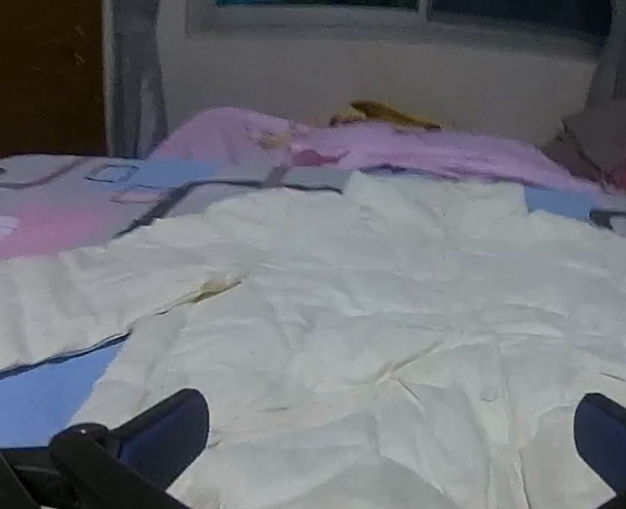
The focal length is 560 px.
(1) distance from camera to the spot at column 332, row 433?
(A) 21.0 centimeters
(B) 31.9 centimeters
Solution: (B) 31.9 centimeters
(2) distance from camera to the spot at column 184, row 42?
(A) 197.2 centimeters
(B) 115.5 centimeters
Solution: (A) 197.2 centimeters
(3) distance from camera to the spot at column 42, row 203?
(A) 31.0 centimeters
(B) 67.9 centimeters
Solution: (B) 67.9 centimeters
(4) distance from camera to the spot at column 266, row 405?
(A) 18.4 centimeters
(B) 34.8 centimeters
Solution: (B) 34.8 centimeters
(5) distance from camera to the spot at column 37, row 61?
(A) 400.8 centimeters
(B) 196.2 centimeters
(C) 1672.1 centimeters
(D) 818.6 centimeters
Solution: (B) 196.2 centimeters
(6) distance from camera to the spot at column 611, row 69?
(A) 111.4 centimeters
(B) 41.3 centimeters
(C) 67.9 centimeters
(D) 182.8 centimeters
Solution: (D) 182.8 centimeters
